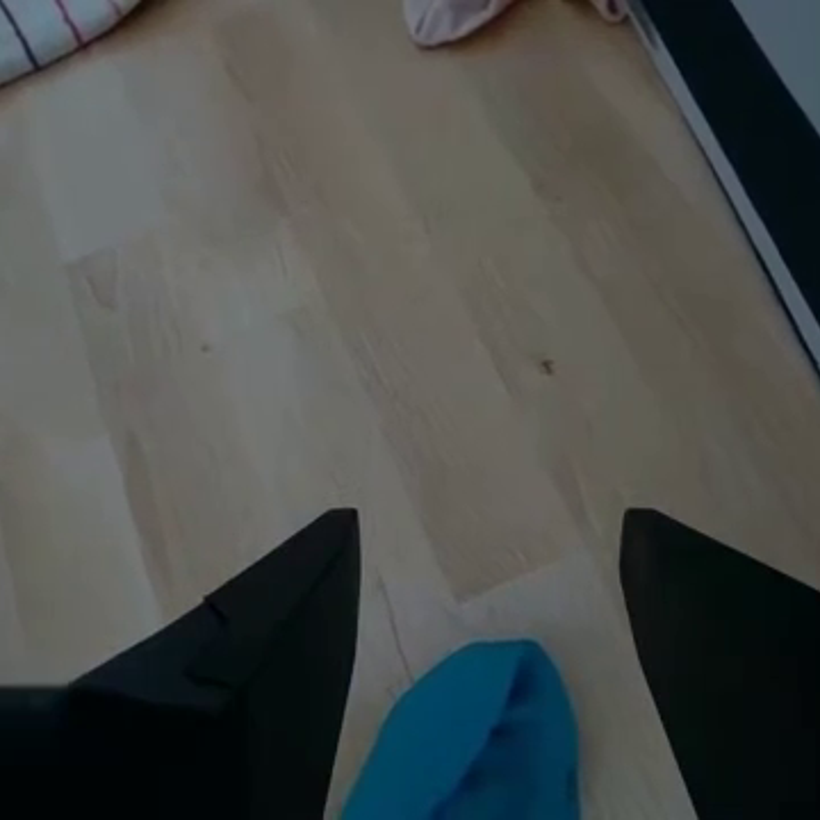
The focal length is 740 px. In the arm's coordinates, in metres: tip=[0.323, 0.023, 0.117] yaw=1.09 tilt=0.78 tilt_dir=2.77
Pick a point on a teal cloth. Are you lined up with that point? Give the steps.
Teal cloth: at (461, 730)
Where the gripper would land, going straight down: (499, 634)
Gap right in the image: about -0.011 m
Gap up in the image: about -0.025 m
Image right, in the arm's axes = (cos(yaw), sin(yaw)) = (cos(1.09), sin(1.09)) = (0.462, 0.887)
Image up, in the arm's axes = (-sin(yaw), cos(yaw)) = (-0.887, 0.462)
Move = gap right * image right + gap up * image up = -0.011 * (0.462, 0.887) + (-0.025) * (-0.887, 0.462) = (0.017, -0.021) m
New position = tip + move = (0.323, 0.023) + (0.017, -0.021) = (0.340, 0.002) m
Length of the move = sqrt(0.017^2 + (-0.021)^2) = 0.027 m
Lined up (within 0.02 m)? 0.027 >= 0.02, so no
